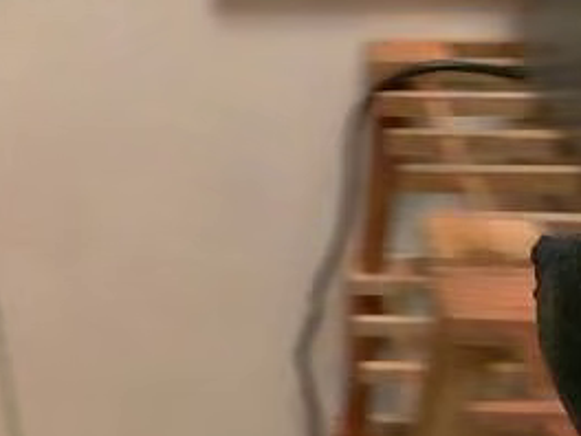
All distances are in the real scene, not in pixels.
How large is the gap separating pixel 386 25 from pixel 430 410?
0.922ft

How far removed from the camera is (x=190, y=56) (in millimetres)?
599

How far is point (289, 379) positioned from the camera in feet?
2.551

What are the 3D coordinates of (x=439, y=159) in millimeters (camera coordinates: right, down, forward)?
(81, -33, 508)

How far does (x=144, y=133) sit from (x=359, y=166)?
0.515ft

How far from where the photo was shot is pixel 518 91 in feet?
1.826

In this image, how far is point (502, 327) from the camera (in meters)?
0.369

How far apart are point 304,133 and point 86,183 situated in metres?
0.166

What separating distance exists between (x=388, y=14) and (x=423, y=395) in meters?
0.276

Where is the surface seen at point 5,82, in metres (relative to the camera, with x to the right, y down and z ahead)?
(-0.200, -0.095, 0.599)

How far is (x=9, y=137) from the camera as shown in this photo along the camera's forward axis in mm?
623

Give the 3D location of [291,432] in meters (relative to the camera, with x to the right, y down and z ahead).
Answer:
(-0.002, 0.193, 0.816)

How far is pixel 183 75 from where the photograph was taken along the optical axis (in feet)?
1.990

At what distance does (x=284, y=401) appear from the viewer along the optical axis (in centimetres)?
79.3

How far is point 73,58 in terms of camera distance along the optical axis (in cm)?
59.3

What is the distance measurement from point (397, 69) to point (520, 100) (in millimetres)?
82

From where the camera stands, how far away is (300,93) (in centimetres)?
62.0
